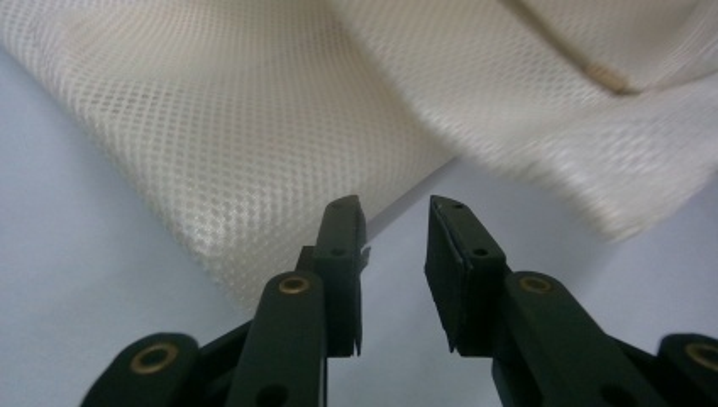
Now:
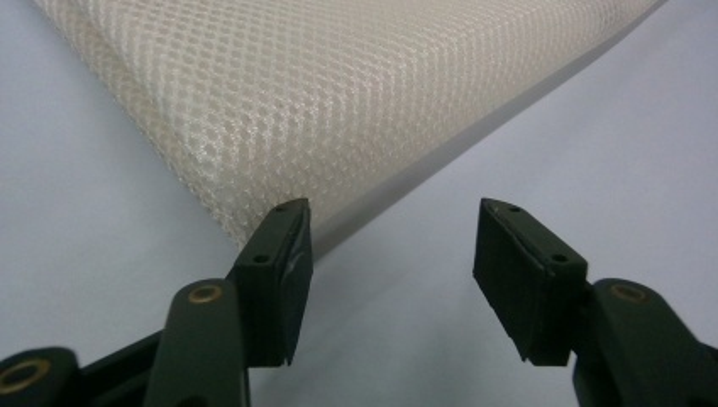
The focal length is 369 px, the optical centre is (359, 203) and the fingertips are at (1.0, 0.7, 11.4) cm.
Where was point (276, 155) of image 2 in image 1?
[252, 229]
